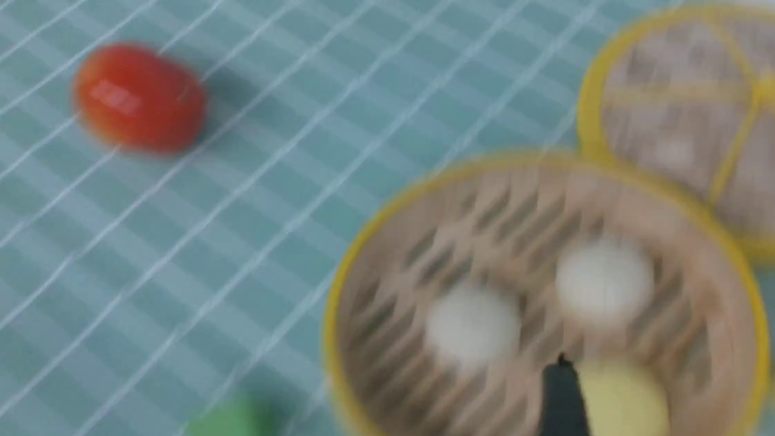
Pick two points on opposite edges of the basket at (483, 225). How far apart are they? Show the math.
Actual size ≈ 24.1 cm
Opposite edges: (324, 324), (766, 324)
Size in the image = 766 - 324 = 442 px
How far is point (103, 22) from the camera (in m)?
0.645
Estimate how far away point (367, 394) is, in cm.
35.6
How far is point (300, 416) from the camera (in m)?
0.410
